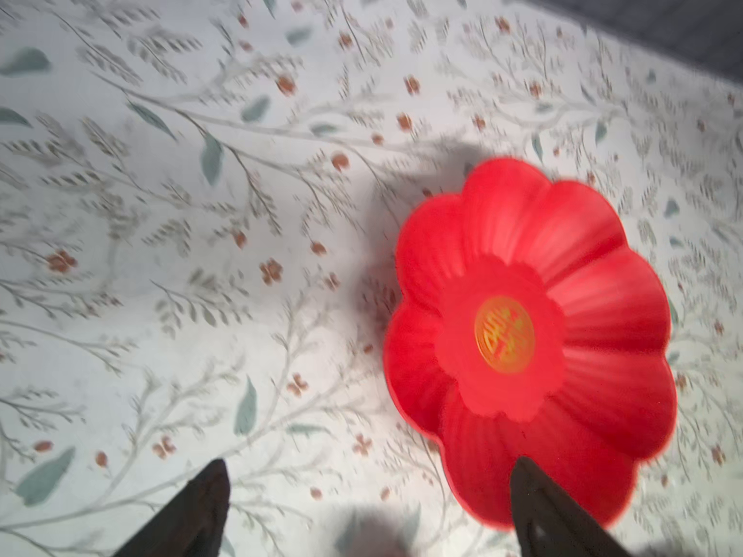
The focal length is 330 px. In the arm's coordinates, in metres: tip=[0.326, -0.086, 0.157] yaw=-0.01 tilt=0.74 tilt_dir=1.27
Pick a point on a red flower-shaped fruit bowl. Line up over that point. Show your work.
Red flower-shaped fruit bowl: pixel (531, 327)
Going straight down, the gripper lands at: (312, 417)
Error right in the picture ≈ 0.189 m
Error up in the picture ≈ 0.065 m
Picture right, in the arm's axes = (cos(yaw), sin(yaw)) = (cos(-0.01), sin(-0.01)) = (1.000, -0.010)
Picture up, in the arm's axes = (-sin(yaw), cos(yaw)) = (0.010, 1.000)
Move = error right × picture right + error up × picture up = 0.189 × (1.000, -0.010) + 0.065 × (0.010, 1.000) = (0.190, 0.063) m
Goal = tip + move = (0.326, -0.086) + (0.190, 0.063) = (0.516, -0.023) m
Length of the move = √(0.190² + 0.063²) = 0.200 m
Already lined up (within 0.02 m)? 0.200 ≥ 0.02, so no
